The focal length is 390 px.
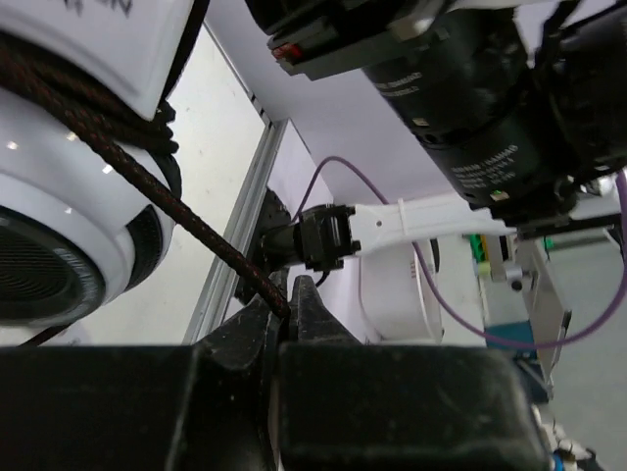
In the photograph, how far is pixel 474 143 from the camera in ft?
0.55

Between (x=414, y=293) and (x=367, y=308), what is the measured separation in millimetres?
125

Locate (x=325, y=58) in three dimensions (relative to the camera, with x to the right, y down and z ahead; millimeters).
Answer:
(8, -72, 154)

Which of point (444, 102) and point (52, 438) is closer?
point (52, 438)

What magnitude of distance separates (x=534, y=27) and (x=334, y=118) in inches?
13.29

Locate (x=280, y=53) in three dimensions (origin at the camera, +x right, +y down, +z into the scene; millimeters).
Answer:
(-11, -83, 172)

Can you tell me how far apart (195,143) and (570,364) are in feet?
7.84

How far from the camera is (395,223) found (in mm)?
490

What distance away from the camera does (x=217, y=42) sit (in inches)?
22.66

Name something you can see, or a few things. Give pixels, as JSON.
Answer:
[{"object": "braided cable", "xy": [177, 217]}, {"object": "headphones", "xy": [59, 196]}]

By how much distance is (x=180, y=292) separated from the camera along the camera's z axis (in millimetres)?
416

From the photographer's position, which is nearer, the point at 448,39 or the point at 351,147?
the point at 448,39

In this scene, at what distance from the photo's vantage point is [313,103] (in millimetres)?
708

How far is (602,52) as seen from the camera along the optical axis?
5.61 inches

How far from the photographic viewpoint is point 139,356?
3.4cm

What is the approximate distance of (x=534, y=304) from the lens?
2.765ft

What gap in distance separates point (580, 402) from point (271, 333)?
251.7cm

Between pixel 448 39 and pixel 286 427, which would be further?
pixel 448 39
